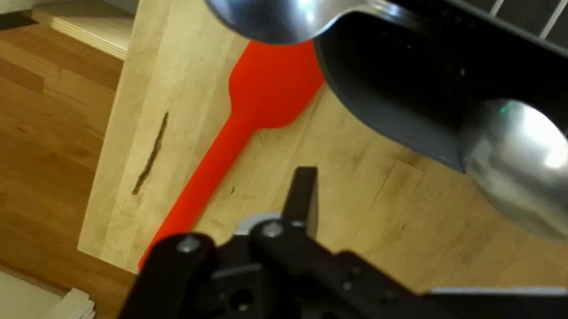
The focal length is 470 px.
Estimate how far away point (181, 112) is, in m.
0.346
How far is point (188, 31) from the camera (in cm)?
32.3
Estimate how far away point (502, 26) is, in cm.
15.3
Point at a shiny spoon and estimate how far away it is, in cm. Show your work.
Location: (524, 166)
Edge pixels: (491, 204), (566, 139)
Size in pixels = sqrt((566 - 491)^2 + (204 - 139)^2) = 99 px
True size ≈ 3.5 cm
Distance from the camera = focal length * true size / size in pixels = 470 * 3.5 / 99 = 16.6 cm
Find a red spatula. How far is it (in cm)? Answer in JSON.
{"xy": [276, 78], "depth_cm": 32.3}
